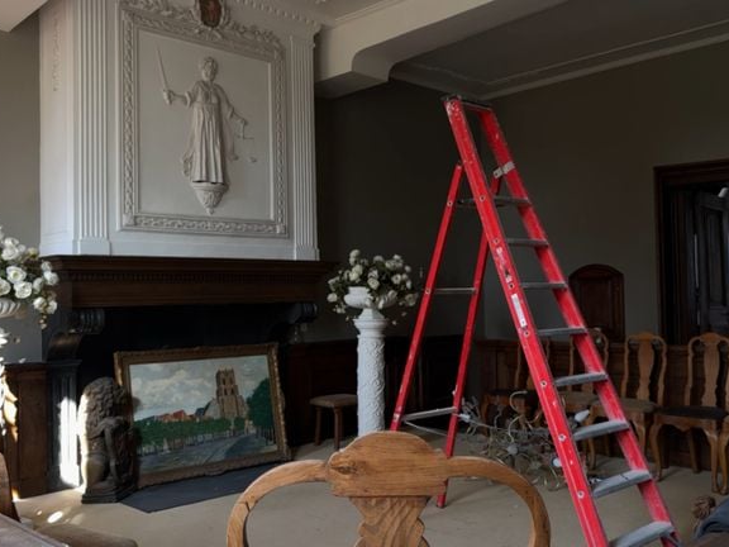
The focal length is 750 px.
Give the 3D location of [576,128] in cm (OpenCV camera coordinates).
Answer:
(221, -151, 776)

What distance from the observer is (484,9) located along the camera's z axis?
532cm

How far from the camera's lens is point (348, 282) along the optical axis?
229 inches

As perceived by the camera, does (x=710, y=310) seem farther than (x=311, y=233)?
Yes

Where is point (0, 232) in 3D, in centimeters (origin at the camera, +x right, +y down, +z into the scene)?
(-209, -24, 437)

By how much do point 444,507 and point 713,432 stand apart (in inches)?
74.1

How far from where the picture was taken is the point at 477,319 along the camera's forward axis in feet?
27.5

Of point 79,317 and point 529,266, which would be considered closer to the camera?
point 79,317

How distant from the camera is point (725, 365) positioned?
18.1 ft

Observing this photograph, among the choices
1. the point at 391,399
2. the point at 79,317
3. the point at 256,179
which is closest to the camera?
the point at 79,317

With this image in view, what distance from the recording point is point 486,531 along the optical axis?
4123 mm

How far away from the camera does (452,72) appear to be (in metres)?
7.78

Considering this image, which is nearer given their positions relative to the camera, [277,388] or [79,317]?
[79,317]

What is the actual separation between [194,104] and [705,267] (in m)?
5.44

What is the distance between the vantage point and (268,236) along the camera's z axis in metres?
5.84

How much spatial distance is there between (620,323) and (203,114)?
452cm

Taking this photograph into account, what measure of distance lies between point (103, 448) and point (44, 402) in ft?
1.67

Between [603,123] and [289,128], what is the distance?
3409 mm

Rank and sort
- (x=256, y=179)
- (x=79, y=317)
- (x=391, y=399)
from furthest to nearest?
(x=391, y=399) → (x=256, y=179) → (x=79, y=317)

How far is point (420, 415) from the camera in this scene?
4473 millimetres

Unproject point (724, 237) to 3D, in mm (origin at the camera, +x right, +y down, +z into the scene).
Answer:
(4054, -406, 8316)

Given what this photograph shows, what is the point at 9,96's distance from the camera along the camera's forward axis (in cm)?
514

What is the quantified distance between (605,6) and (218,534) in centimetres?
498
